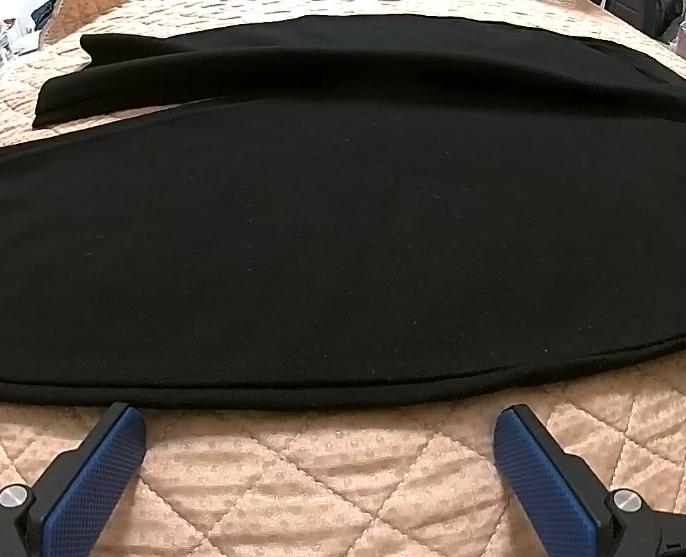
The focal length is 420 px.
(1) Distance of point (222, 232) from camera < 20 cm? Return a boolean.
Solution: true
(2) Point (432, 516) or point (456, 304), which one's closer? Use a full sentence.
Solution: Comparing how far point (456, 304) and point (432, 516) are from the camera, the nearer is point (432, 516).
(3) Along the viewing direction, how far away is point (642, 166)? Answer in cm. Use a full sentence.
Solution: The camera sees point (642, 166) at a depth of 20.1 cm.
